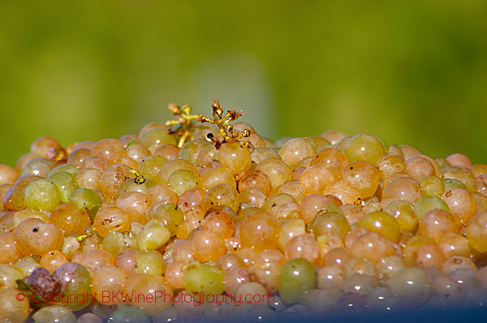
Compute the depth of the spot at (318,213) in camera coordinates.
25.8 centimetres

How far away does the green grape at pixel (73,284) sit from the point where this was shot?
24.5 centimetres

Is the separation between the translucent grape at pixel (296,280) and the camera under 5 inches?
nope

